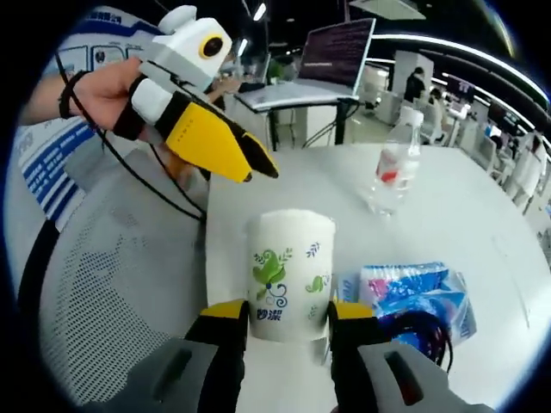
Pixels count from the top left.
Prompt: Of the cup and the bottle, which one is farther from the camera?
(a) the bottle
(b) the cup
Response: (a)

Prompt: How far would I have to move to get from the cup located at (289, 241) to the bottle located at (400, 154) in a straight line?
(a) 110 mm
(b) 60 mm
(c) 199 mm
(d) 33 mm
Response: (c)

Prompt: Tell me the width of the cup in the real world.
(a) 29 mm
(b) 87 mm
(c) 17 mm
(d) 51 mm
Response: (d)

